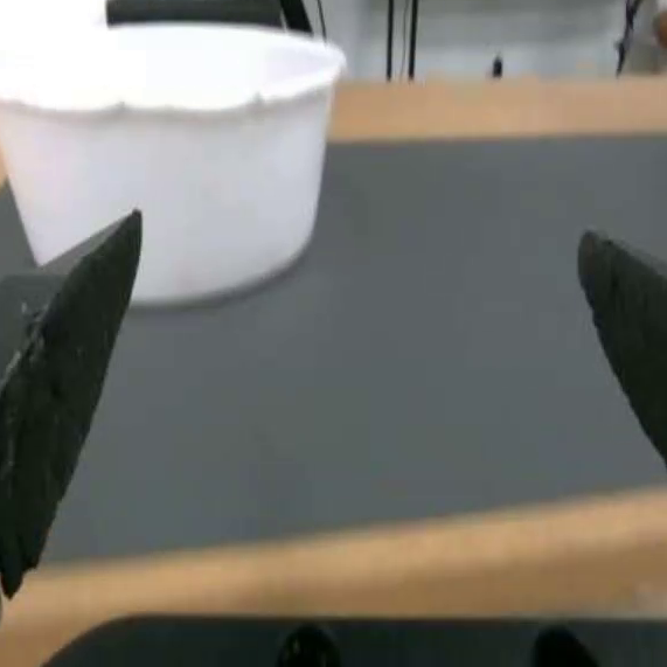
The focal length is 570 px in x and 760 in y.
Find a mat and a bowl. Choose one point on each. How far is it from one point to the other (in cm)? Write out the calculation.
Mat: at (453, 315), depth ≈ 33.4 cm
Bowl: at (162, 154), depth ≈ 28.9 cm
Difference across the image ≈ 17.2 cm
Depth difference = 33.4 - 28.9 = 4.5 cm
Straight-line distance = √(difference across the image² + depth difference²) = √(17.2² + 4.5²) = 17.8 cm
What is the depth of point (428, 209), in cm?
45.4
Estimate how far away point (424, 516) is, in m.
0.227
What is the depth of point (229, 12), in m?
0.663
